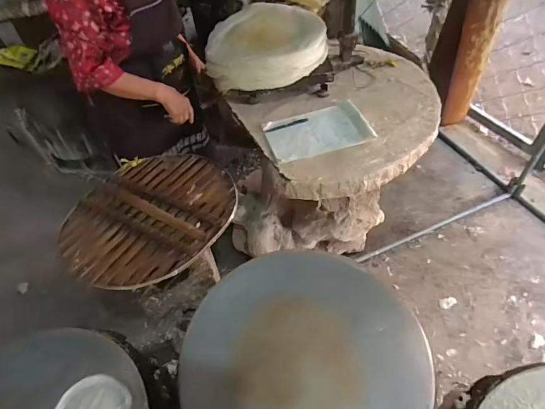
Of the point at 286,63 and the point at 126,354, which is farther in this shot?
the point at 286,63

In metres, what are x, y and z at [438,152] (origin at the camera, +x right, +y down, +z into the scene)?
(0.933, -0.290, 2.071)

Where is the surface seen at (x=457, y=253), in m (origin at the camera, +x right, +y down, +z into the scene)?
(0.812, 0.216, 1.623)

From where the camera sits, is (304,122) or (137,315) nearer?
(304,122)

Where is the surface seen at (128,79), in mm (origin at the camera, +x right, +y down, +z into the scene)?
(-411, -358, 1053)

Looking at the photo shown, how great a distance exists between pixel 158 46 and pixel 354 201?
804mm

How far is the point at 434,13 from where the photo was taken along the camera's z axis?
246.7 cm

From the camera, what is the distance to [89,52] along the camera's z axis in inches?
39.47

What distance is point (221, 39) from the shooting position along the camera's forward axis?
122.8cm

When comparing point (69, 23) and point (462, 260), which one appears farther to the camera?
point (462, 260)

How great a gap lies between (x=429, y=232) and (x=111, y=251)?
1391 mm

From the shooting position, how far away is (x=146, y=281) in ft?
2.41

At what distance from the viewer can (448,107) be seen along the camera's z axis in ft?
7.13

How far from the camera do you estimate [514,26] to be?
2263mm

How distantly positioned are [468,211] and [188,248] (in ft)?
4.93

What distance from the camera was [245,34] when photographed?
48.17 inches

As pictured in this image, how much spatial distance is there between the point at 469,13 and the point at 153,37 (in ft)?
5.66

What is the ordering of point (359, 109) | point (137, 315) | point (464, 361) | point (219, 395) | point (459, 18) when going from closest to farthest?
point (219, 395), point (359, 109), point (464, 361), point (137, 315), point (459, 18)

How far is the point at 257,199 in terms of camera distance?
146.9 centimetres

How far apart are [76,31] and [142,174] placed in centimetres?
41.8

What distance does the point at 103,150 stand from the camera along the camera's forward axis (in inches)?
80.94

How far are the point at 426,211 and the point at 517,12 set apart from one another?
132.4 centimetres

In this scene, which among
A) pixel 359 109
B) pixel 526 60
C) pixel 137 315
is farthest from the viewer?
pixel 526 60
